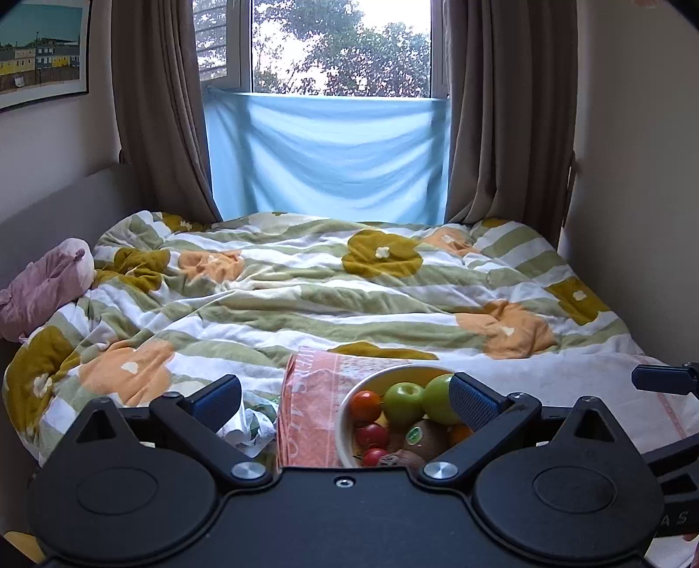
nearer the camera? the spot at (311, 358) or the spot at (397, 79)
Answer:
the spot at (311, 358)
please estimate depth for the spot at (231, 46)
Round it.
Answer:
112 centimeters
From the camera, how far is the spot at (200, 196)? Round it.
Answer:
137 centimeters
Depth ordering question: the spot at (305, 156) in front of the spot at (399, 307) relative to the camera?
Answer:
no
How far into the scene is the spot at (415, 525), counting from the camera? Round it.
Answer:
5 centimeters
